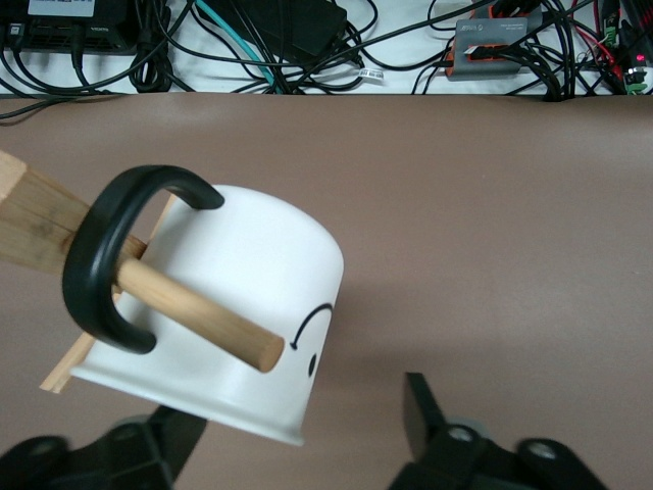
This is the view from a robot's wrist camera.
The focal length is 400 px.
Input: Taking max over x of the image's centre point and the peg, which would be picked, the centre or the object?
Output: the centre
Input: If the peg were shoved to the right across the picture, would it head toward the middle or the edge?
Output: the middle
